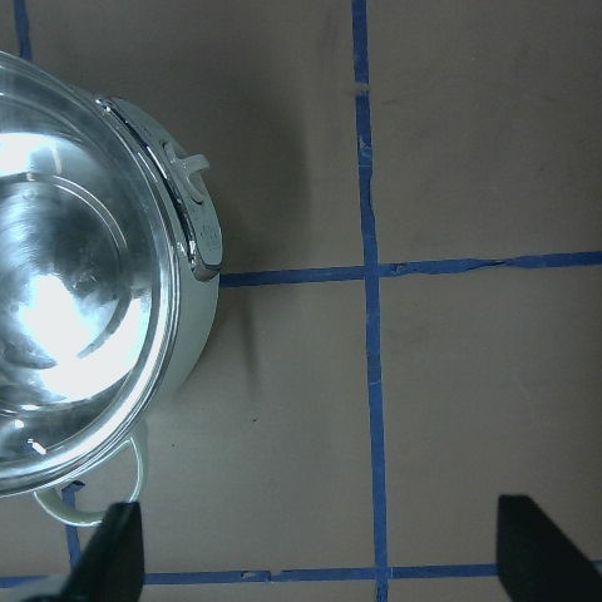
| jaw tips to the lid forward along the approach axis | 224mm |
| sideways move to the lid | 151mm to the left |
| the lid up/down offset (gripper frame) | 65mm up |
